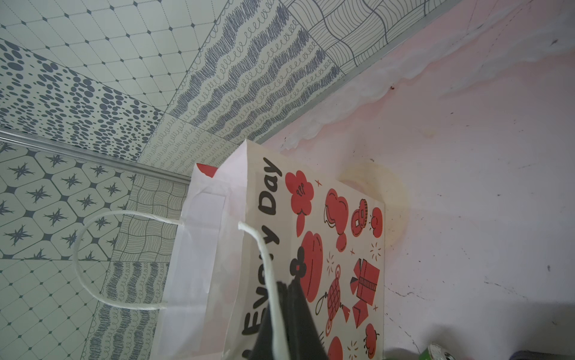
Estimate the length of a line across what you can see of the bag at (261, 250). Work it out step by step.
Real size ~ 27.8 cm
Edges: (173, 249), (383, 252)
Apparent size = sqrt((383 - 173)**2 + (252 - 249)**2) = 210 px
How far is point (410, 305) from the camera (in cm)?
26.7
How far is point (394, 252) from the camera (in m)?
0.297
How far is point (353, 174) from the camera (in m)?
0.379
